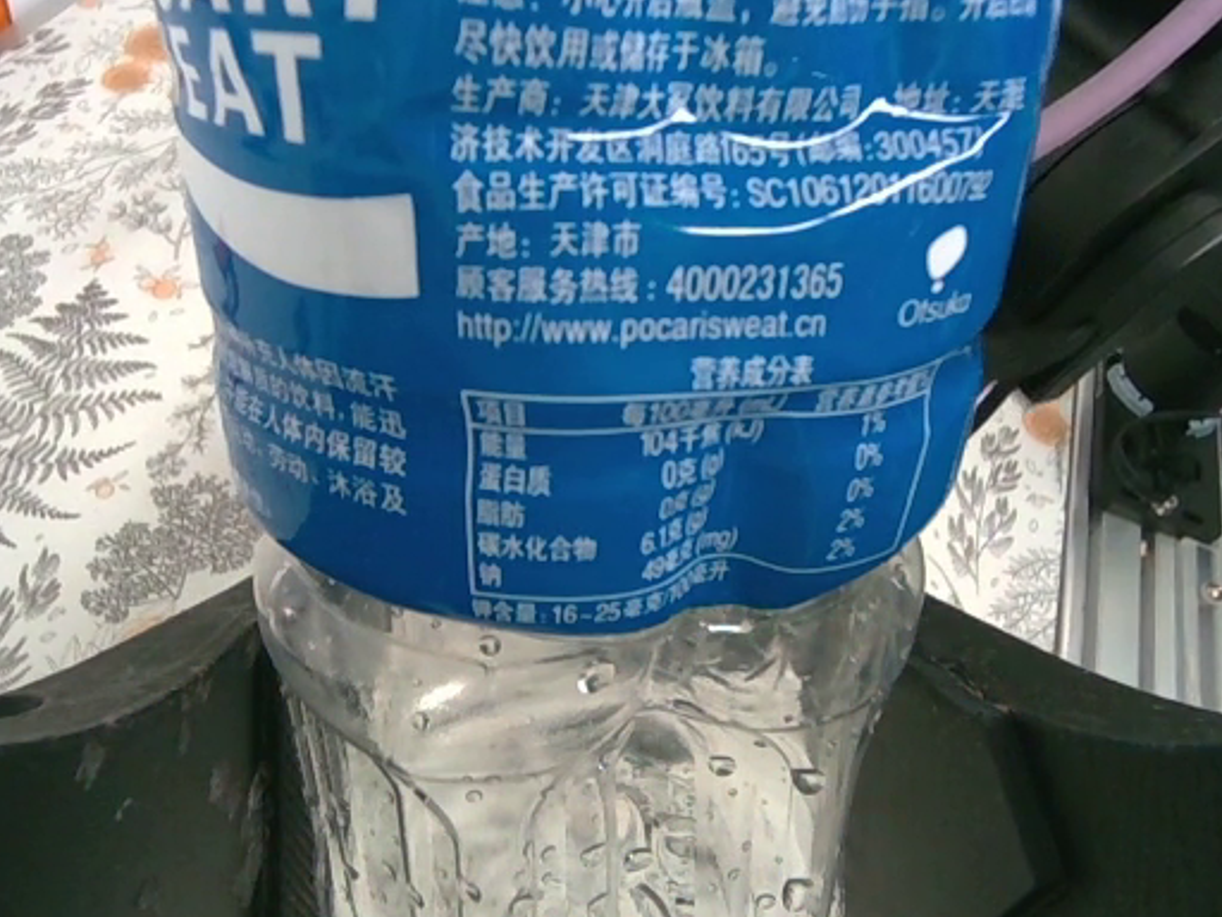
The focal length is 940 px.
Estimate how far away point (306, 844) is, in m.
0.10
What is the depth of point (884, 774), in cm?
9.5
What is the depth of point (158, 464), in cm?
44.7
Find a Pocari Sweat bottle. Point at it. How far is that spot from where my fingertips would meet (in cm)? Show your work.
Where the fingertips would meet: at (581, 533), depth ≈ 14.9 cm
Pocari Sweat bottle: at (607, 156), depth ≈ 5.4 cm
Forward = object depth - fingertip depth = 5.4 - 14.9 = -9.5 cm
Right of the fingertips ≈ 0.1 cm
Down from the fingertips ≈ -3.4 cm
Distance = sqrt(forward^2 + right^2 + down^2) = sqrt((-9.5)^2 + 0.1^2 + (-3.4)^2) = 10.1 cm
